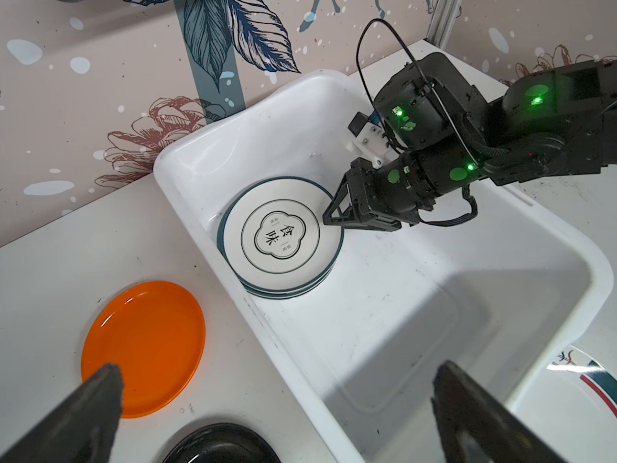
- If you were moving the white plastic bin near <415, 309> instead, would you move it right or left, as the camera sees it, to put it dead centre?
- Left
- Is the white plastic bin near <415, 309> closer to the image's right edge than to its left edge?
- Yes
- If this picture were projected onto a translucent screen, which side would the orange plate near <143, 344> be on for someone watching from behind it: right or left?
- Right
